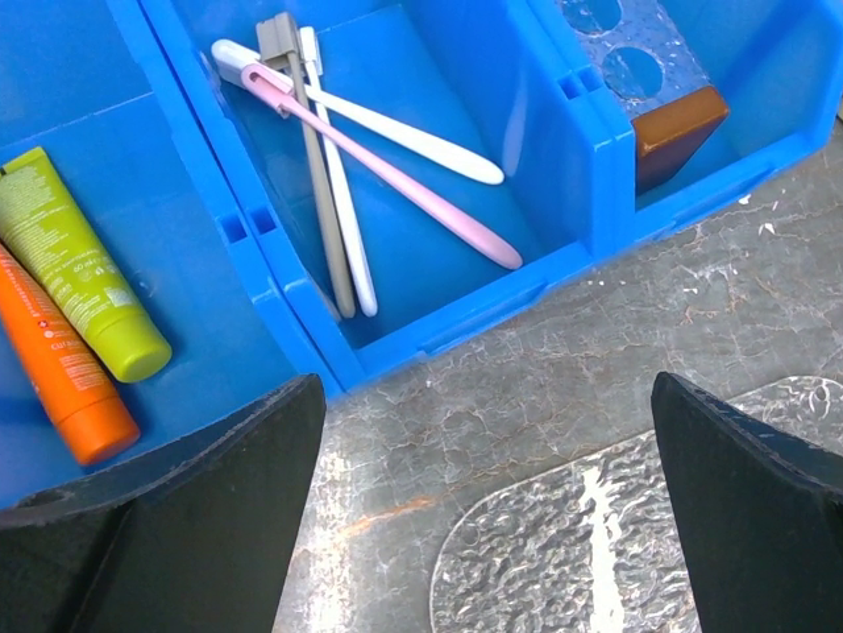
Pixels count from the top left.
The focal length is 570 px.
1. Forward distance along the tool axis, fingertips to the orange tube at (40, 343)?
Approximately 3.3 in.
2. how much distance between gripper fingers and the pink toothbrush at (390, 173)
Approximately 8.3 in.
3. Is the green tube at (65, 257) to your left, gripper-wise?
Yep.
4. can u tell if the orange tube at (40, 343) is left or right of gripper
Left.
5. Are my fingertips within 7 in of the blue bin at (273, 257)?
Yep.
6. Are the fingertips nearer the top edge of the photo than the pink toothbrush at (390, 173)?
Nope.
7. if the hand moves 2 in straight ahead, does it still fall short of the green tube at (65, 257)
Yep.
